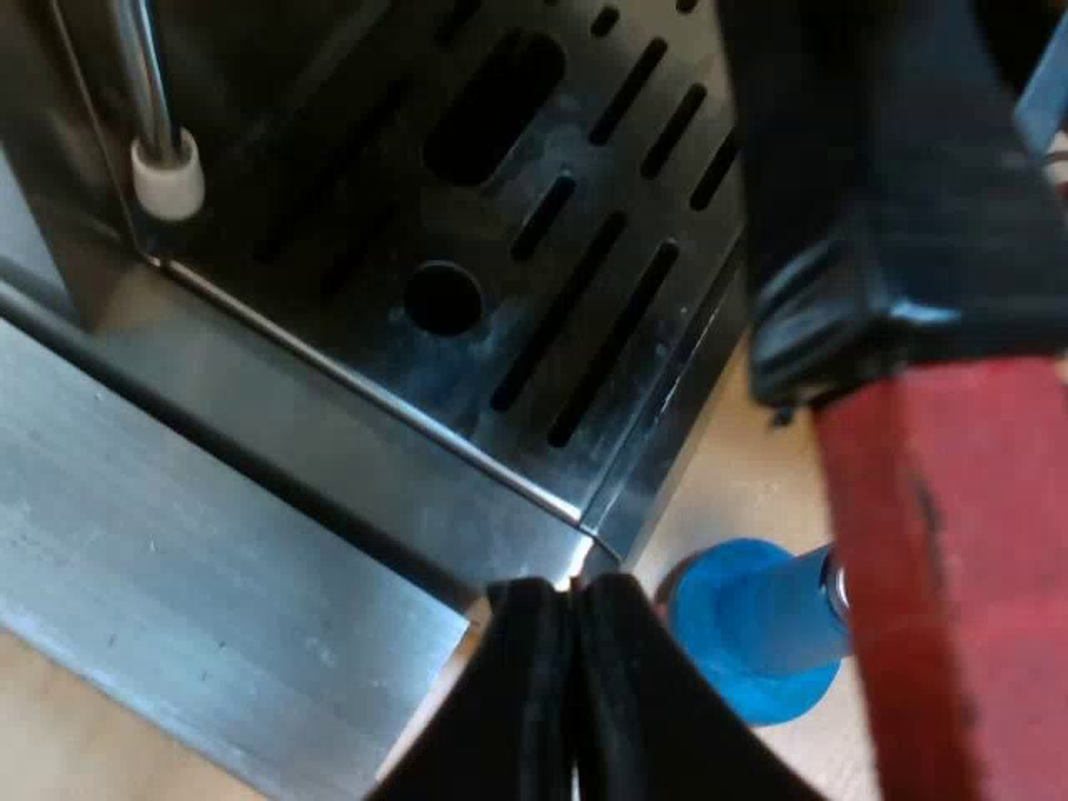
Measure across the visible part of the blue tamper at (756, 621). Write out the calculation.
Physical span ≈ 5.0 cm
Opposite edges: (752, 540), (763, 725)
Span in the image = √((763 - 752)² + (725 - 540)²) = 185 px
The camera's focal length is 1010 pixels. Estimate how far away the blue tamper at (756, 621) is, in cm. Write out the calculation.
Distance = focal length × physical span / span in the image = 1010 × 5.0 / 185 = 27.3 cm
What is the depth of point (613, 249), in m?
0.26
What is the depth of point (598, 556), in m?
0.23
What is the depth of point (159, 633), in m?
0.20
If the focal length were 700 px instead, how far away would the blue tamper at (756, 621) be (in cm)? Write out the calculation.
Distance = focal length × physical span / span in the image = 700 × 5.0 / 185 = 18.9 cm
